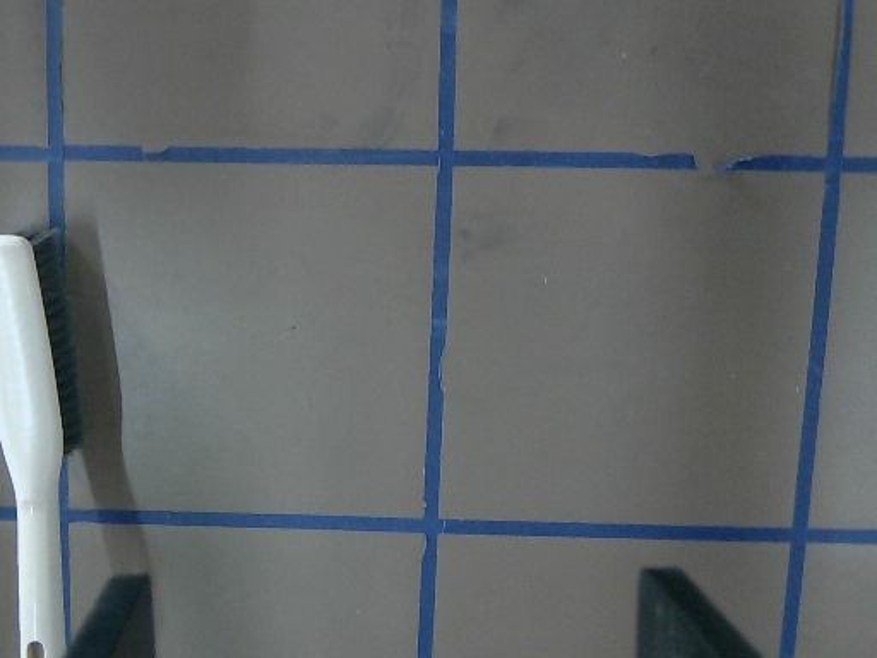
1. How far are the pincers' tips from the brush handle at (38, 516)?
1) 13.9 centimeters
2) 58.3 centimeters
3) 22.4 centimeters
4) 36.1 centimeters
4)
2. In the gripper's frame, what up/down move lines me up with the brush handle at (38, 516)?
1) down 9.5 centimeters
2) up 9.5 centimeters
1)
